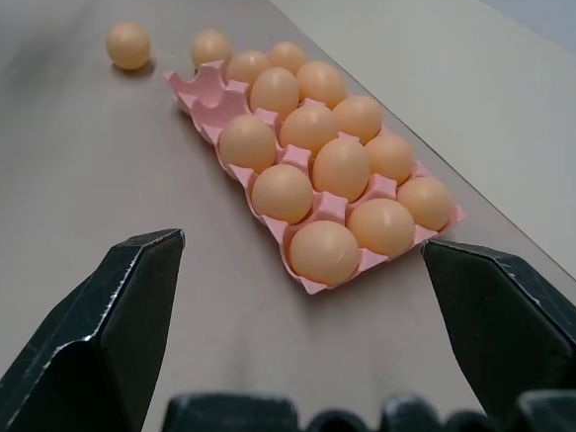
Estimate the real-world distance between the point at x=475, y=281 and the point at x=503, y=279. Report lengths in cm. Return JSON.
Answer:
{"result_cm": 0.9}
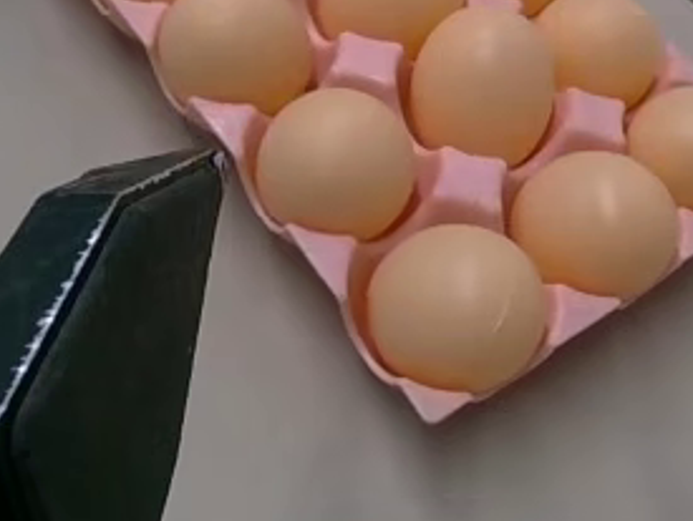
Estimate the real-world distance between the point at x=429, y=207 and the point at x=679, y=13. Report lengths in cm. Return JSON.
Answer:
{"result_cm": 16.5}
